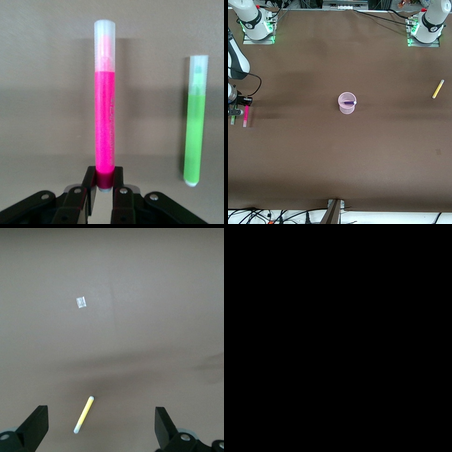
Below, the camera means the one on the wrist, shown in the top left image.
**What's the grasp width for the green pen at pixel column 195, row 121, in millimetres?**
16 mm.

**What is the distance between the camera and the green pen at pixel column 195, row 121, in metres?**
0.171 m.

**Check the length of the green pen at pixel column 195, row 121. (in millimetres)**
131 mm.

